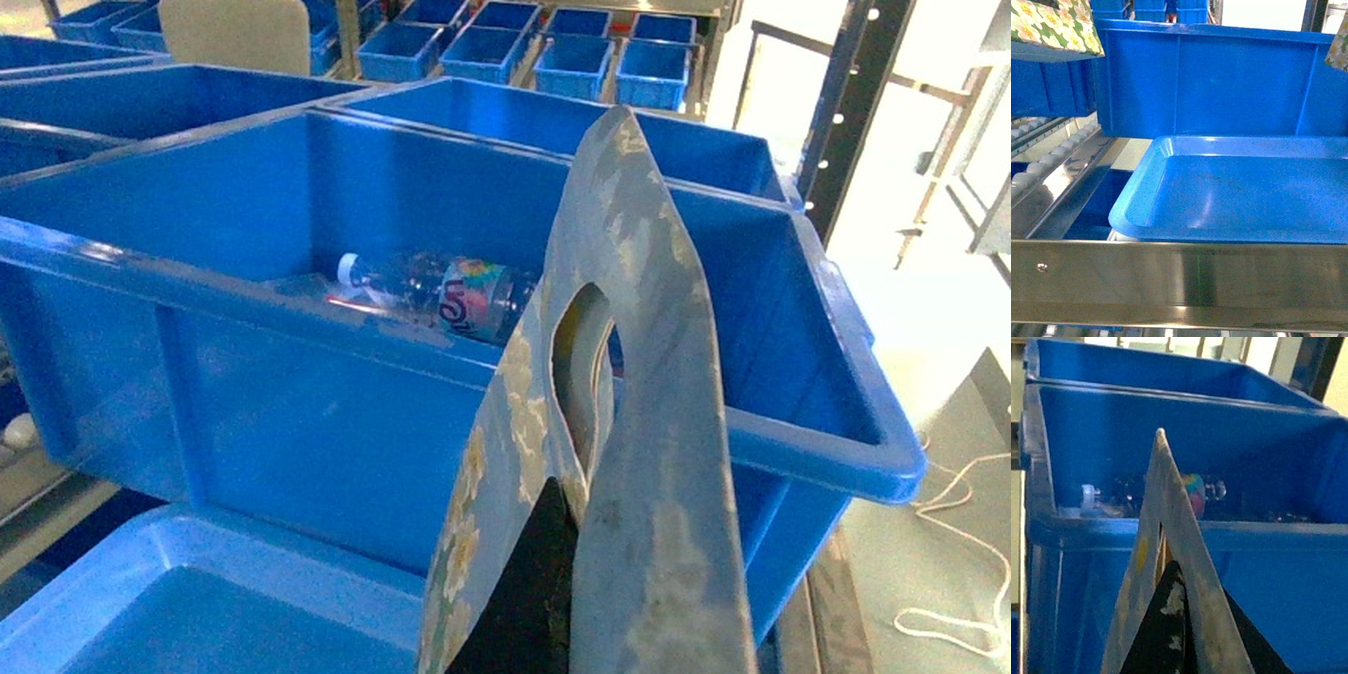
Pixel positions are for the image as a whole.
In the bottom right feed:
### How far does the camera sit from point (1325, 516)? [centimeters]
Point (1325, 516) sits about 74.4 cm away.

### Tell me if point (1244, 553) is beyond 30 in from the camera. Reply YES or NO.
NO

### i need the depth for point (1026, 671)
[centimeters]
It's about 40.9 cm away.

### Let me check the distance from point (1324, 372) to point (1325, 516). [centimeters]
Roughly 26.8 cm in a straight line.

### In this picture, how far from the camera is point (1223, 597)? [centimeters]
Depth: 8.3 cm.

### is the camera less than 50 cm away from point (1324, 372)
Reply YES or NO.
NO

